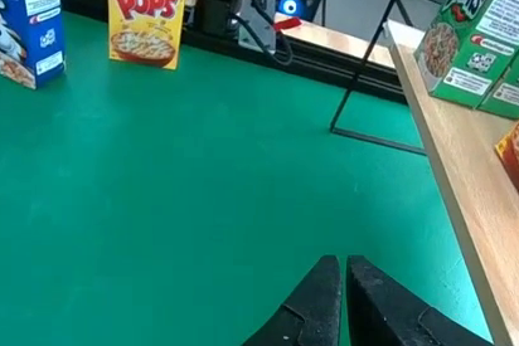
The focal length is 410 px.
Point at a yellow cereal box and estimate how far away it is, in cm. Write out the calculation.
Position in the image: (146, 4)
Edges: (108, 26), (180, 26)
Size in the image = 180 - 108 = 72 px
Actual size ≈ 7.4 cm
Distance = focal length * actual size / size in the image = 410 * 7.4 / 72 = 42.1 cm
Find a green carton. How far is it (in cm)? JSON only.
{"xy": [491, 13], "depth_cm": 27.8}
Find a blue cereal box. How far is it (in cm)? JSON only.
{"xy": [6, 14], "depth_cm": 33.8}
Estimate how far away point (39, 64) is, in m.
0.376
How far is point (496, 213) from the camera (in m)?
0.254
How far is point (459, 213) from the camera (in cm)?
24.5
